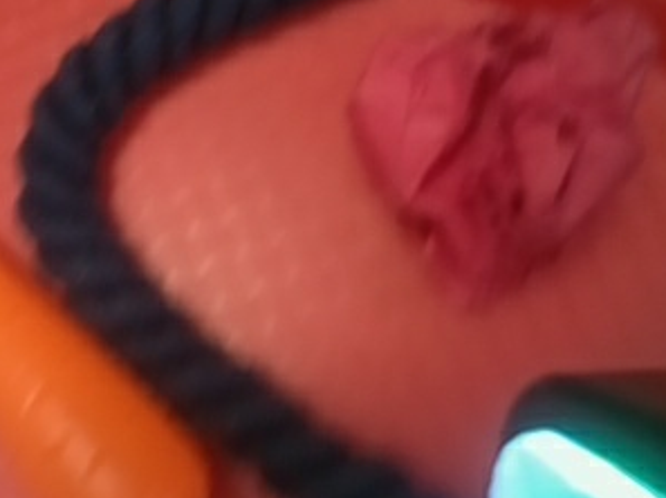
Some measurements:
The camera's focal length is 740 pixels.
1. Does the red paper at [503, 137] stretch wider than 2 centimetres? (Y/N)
Y
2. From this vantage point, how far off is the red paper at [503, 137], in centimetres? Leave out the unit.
11.9
